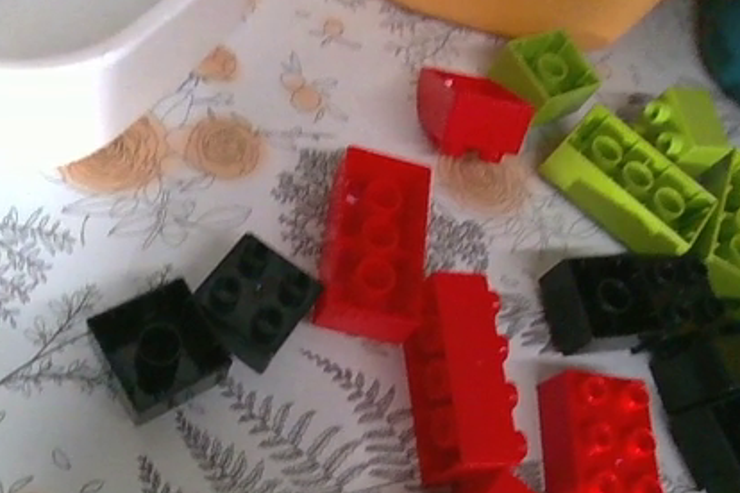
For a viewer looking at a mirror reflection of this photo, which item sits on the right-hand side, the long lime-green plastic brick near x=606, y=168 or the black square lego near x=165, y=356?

the black square lego

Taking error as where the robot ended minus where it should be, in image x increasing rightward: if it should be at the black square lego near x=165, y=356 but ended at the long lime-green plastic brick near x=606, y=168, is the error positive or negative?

positive

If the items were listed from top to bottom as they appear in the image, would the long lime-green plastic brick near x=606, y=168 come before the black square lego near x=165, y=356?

yes

